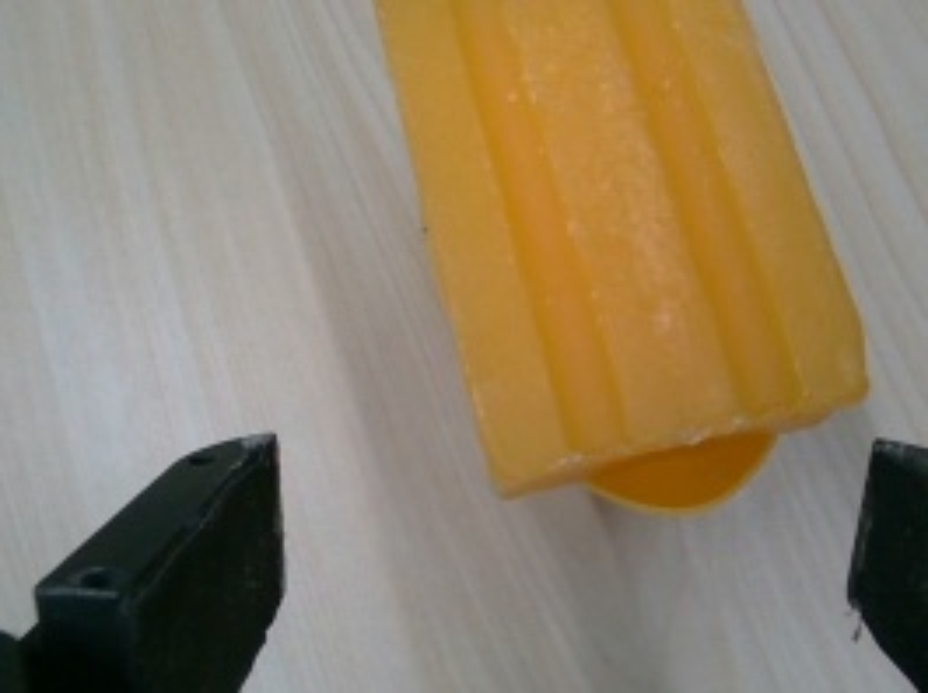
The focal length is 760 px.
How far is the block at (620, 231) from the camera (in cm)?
14.4
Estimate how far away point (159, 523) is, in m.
0.07
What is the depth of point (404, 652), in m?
0.20
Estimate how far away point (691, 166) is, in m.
0.14
